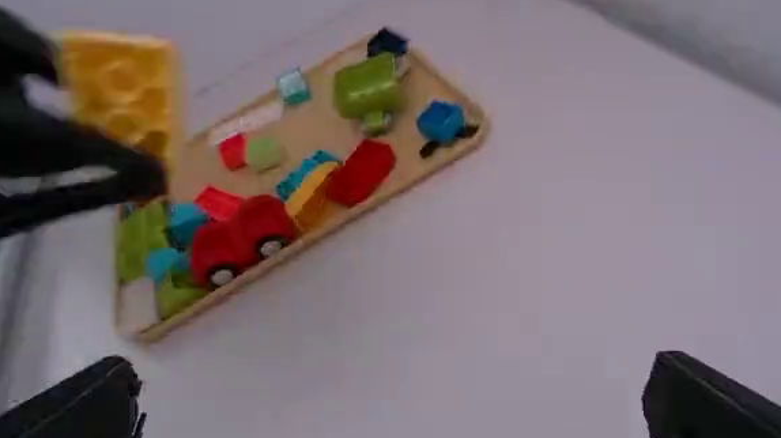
Question: vertical offset of the yellow block near (121, 76) from the tool axis in the tool frame?
Answer: 2.8 cm up

Question: In this wrist-cam shot, is the yellow block near (121, 76) on the left or the right side of the fingers?
Answer: left

Question: How far to the side of the end effector does the red car near (230, 246) lie?
Answer: 13.9 cm left

